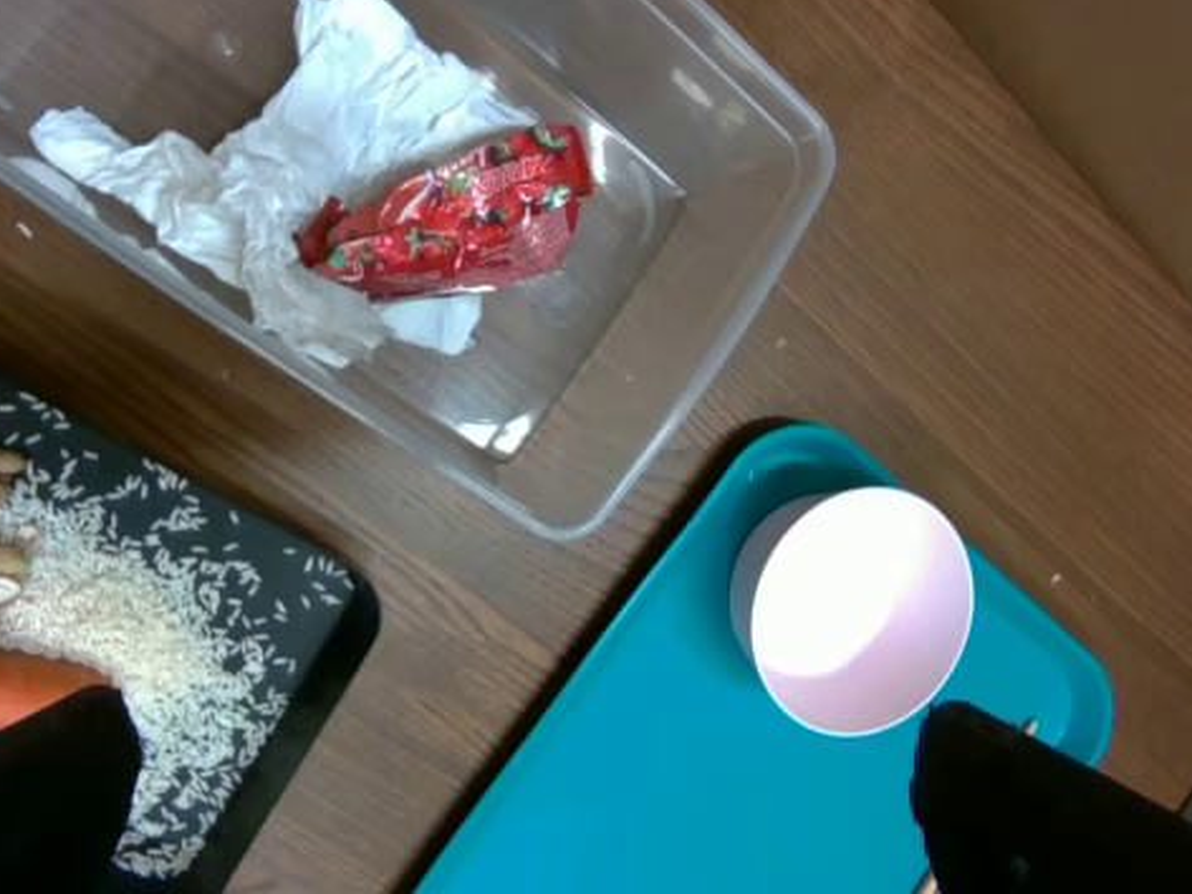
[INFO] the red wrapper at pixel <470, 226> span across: 47 mm
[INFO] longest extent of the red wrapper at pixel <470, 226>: 111 mm
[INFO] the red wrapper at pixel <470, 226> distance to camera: 310 mm
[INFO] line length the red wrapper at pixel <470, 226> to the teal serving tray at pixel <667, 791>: 302 mm
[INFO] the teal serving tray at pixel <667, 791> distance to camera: 425 mm
